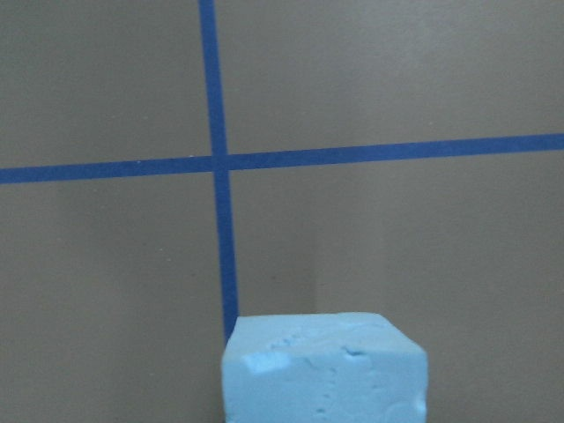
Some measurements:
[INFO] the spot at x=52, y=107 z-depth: 25.9 centimetres
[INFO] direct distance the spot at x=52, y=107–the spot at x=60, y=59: 3.1 centimetres
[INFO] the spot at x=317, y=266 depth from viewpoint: 24.5 centimetres
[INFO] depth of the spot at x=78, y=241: 25.4 centimetres
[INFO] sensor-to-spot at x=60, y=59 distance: 26.1 centimetres
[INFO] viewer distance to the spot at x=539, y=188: 24.0 centimetres
